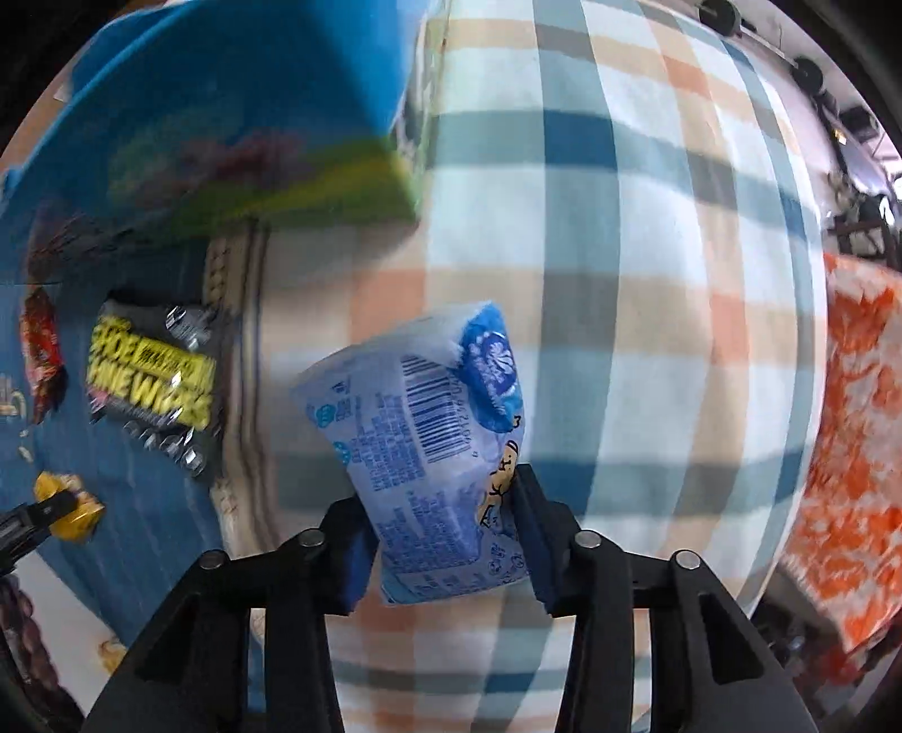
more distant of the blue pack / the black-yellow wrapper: the black-yellow wrapper
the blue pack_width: 4.9 cm
